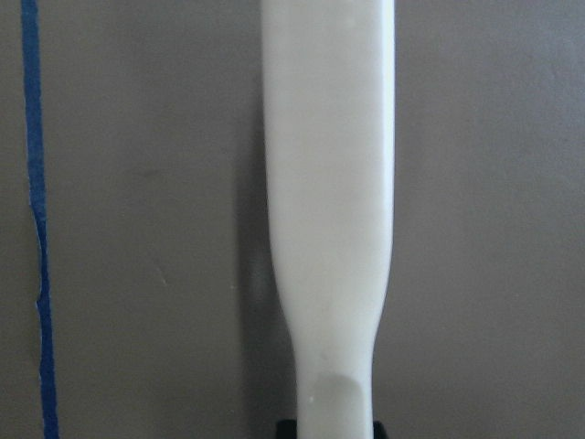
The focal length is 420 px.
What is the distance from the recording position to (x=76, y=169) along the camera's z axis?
10.46 inches

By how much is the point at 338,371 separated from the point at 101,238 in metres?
0.193

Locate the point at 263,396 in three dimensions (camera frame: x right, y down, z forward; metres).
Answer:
(-0.021, 0.126, 0.299)

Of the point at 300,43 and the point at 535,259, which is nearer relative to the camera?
the point at 300,43

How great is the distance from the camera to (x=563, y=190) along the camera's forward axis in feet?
0.958

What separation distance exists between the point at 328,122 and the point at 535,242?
228mm

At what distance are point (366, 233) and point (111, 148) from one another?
191 mm

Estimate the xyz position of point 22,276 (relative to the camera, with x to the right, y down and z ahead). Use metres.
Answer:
(-0.176, 0.038, 0.274)

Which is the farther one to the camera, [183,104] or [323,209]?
[183,104]

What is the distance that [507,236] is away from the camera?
0.966 feet

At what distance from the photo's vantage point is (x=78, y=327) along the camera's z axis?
28.2cm

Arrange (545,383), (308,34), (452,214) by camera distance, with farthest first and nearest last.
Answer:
1. (545,383)
2. (452,214)
3. (308,34)

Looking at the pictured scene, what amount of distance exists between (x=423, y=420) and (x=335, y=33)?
285 millimetres

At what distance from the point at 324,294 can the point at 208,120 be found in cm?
16.3

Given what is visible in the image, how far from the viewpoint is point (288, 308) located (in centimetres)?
15.3

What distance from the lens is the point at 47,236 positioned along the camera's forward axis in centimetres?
27.1

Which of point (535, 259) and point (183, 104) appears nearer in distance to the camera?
point (183, 104)

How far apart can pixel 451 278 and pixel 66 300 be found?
26.1cm

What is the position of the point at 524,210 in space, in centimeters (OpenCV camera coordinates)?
(16.0, -0.5, 29.2)

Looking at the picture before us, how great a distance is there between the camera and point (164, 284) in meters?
0.282

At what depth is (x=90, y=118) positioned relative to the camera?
0.857 feet

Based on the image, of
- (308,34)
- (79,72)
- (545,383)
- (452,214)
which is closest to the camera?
(308,34)

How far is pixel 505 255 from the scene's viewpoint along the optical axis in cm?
29.7
